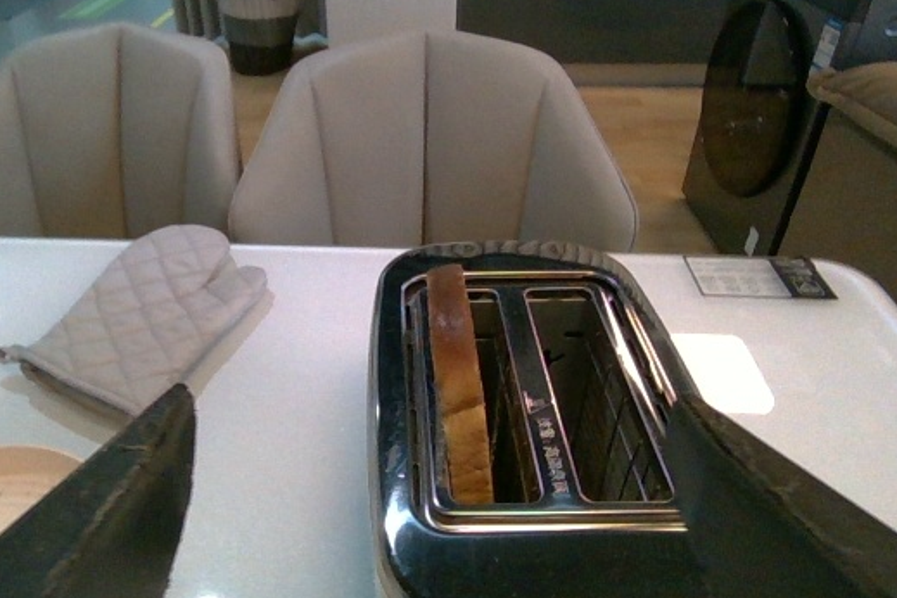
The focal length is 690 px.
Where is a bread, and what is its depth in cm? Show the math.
Location: (457, 386)
Edges: (434, 388), (481, 383)
Apparent span = √((481 − 434)² + (388 − 383)²) = 47 px
True span ≈ 2.1 cm
Depth = focal length × true span / apparent span = 690 × 2.1 / 47 = 30.8 cm
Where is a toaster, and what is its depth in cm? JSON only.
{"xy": [538, 562], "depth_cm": 25.0}
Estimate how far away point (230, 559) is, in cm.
46.0
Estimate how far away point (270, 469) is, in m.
0.523
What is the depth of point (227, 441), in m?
0.544
